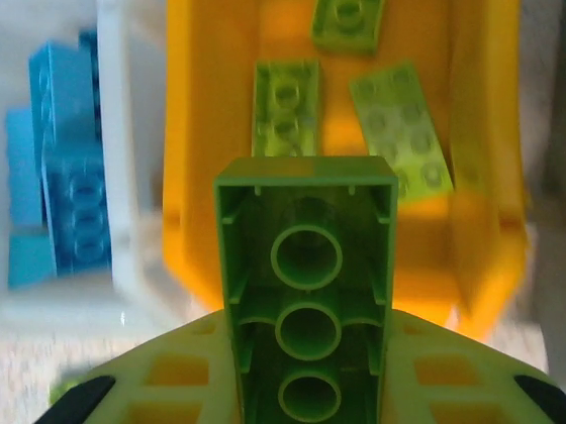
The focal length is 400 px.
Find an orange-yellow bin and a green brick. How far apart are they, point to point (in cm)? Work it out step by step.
Orange-yellow bin: at (492, 141), depth: about 12.4 cm
Green brick: at (305, 273), depth: about 7.2 cm
Difference across the image: about 6.6 cm
Depth difference = 12.4 - 7.2 = 5.2 cm
Total distance = sqrt(difference across the image^2 + depth difference^2) = sqrt(6.6^2 + 5.2^2) = 8.4 cm
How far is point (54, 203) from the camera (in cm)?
17.5
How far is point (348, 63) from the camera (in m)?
0.202
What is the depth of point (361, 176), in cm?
6.5
